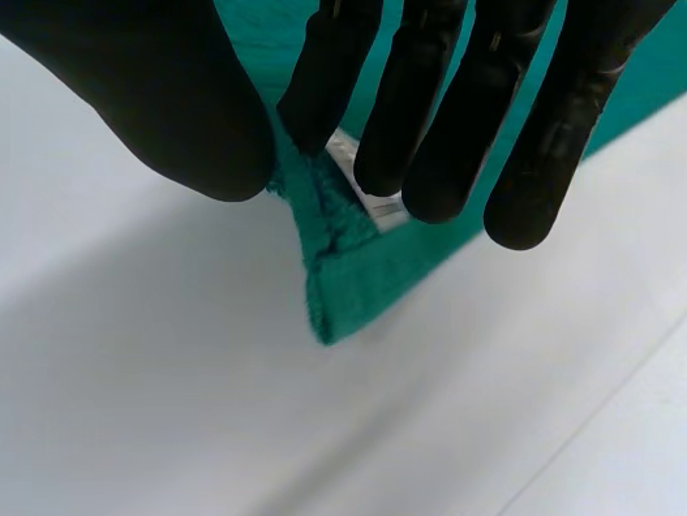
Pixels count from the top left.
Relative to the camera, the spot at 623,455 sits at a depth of 25.0 cm.
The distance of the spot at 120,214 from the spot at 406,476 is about 16.0 cm.
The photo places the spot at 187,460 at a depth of 19.8 cm.
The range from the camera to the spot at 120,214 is 20.8 cm.
